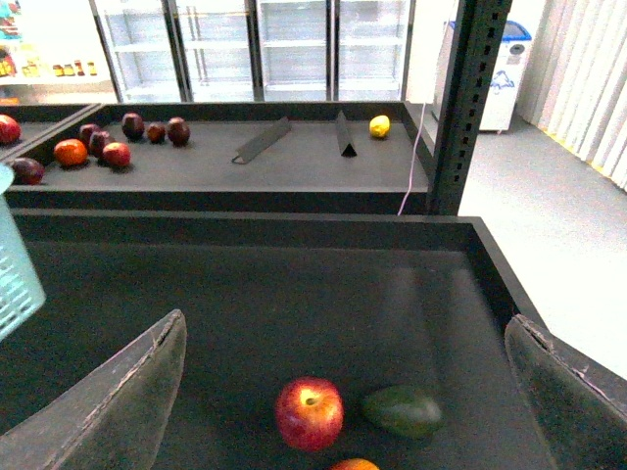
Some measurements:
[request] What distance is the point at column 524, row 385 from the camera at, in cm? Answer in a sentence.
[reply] The distance between the lens and the point at column 524, row 385 is 9.2 cm.
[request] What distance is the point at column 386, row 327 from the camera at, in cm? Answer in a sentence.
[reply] The distance between the lens and the point at column 386, row 327 is 62.8 cm.
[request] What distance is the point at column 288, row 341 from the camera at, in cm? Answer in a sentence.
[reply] The distance between the lens and the point at column 288, row 341 is 60.3 cm.
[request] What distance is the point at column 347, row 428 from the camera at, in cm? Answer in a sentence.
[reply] The distance between the lens and the point at column 347, row 428 is 48.1 cm.
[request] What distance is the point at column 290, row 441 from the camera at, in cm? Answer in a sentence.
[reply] The distance between the lens and the point at column 290, row 441 is 43.6 cm.
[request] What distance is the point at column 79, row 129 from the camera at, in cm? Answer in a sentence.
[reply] The distance between the lens and the point at column 79, row 129 is 127.7 cm.
